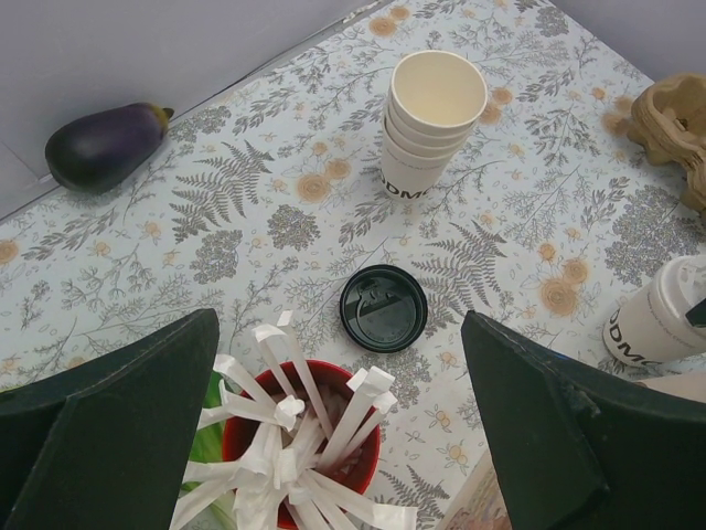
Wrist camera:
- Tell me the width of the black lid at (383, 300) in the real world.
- about 0.092 metres
